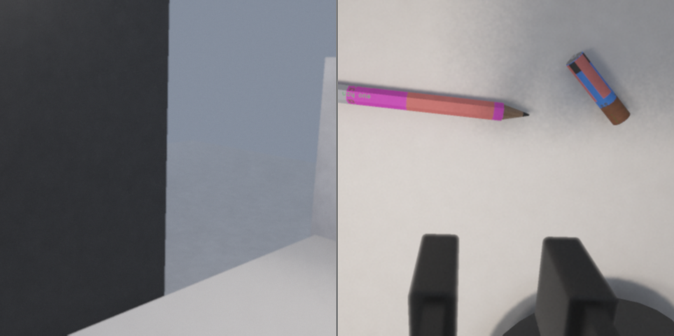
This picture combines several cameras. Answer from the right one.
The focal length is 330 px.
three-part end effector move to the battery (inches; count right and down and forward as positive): (+2.4, -1.5, +4.3)
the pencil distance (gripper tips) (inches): 4.8
